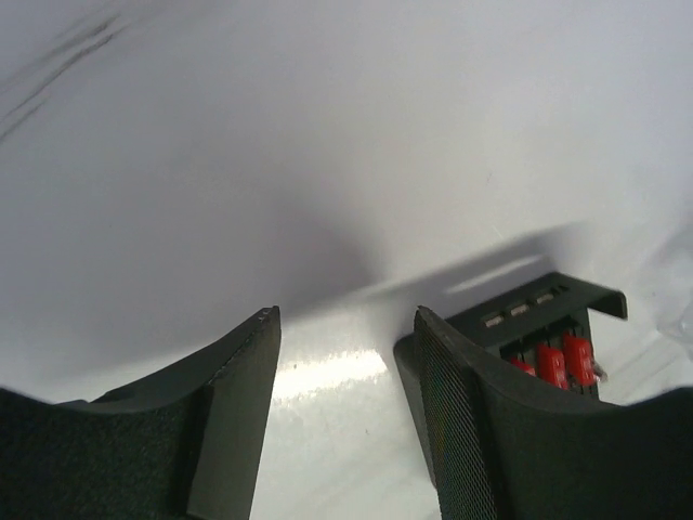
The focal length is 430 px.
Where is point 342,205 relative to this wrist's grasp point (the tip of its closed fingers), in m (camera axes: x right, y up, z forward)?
(0.005, 0.038, 0.004)

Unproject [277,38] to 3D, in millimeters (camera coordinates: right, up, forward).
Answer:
(-22, 72, 135)

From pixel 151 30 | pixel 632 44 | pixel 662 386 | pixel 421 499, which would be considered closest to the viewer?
pixel 151 30

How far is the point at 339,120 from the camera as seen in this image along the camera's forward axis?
147 mm

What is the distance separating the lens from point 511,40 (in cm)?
15.7

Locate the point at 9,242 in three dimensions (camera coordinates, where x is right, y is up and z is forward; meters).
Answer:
(-0.103, 0.006, 0.128)

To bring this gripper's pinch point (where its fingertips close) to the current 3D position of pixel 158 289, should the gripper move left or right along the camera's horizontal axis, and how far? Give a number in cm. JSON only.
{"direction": "left", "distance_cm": 5.7}

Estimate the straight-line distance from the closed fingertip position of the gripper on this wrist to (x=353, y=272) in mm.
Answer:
20

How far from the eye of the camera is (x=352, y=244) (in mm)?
158

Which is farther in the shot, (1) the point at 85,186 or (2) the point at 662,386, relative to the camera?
(2) the point at 662,386

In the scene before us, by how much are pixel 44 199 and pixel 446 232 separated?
13.8 cm

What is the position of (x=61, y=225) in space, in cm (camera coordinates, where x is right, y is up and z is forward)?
(-8.9, 1.1, 13.1)

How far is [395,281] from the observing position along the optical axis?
16.7 centimetres

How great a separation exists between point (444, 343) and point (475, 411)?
0.091ft

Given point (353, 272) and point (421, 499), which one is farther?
point (421, 499)

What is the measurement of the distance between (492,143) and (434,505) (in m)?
0.165

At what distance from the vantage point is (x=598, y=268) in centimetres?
19.3

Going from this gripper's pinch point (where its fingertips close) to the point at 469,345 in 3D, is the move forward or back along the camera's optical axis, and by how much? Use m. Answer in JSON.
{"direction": "back", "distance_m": 0.044}

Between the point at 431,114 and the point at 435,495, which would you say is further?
the point at 435,495

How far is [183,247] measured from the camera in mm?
142

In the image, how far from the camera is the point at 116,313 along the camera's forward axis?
0.462 ft

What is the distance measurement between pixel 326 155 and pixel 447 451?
100 millimetres

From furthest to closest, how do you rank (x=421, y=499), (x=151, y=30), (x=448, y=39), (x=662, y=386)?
(x=662, y=386)
(x=421, y=499)
(x=448, y=39)
(x=151, y=30)

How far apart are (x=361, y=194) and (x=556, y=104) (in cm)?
8.8

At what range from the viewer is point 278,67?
0.451 ft

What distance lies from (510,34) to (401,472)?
18.6 centimetres

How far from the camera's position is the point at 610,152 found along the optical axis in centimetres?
18.1
